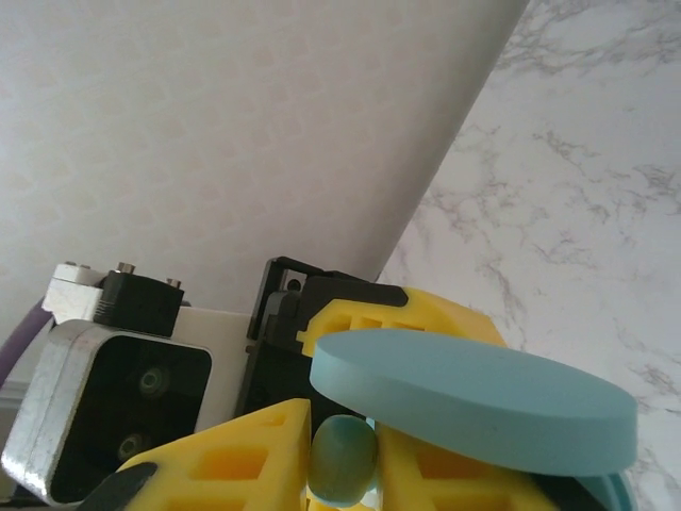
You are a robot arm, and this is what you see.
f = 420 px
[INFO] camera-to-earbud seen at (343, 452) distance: 82 millimeters
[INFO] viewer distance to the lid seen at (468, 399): 59 millimeters
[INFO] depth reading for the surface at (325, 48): 581 millimeters
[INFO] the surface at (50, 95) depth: 486 millimeters
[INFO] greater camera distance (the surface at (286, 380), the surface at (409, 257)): The surface at (409, 257)
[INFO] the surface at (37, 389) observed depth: 105 millimeters
